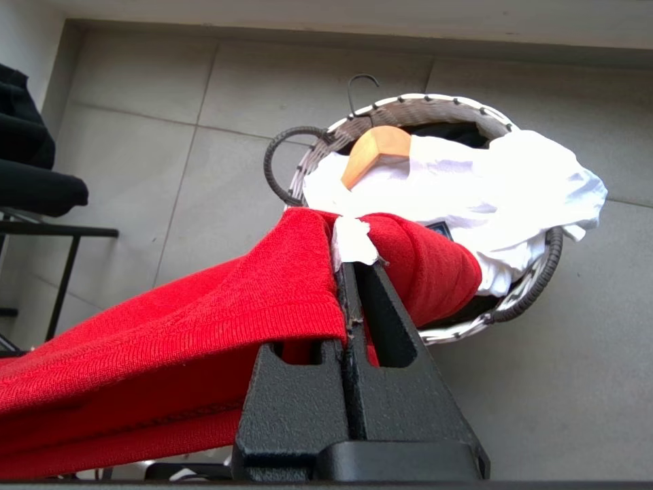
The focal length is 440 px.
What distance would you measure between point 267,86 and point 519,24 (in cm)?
61.3

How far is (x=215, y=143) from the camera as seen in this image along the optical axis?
1.20m

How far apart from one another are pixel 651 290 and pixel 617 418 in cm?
23.3

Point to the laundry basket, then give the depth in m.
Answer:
[522,290], 0.553 m

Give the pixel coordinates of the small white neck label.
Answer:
[352, 241]

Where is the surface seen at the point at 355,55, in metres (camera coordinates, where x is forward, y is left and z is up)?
(1.063, -0.068, 0.456)

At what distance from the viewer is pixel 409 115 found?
67.9 cm

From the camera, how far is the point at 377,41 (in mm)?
996

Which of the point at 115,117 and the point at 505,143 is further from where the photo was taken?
the point at 115,117

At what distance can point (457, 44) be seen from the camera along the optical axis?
2.987 feet

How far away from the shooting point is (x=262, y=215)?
111.9 centimetres

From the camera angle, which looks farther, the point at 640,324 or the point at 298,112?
the point at 298,112

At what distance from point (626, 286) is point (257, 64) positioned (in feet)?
3.21

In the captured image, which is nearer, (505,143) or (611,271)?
(505,143)

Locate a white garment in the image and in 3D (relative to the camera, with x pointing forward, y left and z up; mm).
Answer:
(484, 183), at (581, -202, 79)

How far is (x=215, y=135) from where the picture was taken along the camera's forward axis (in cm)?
120.1

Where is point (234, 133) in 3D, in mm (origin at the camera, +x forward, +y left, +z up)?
(1179, 251, 303)

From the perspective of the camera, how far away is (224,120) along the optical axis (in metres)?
1.20

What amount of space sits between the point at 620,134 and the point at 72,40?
5.218 ft

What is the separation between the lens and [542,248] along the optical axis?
543mm

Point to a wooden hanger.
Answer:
(376,152)
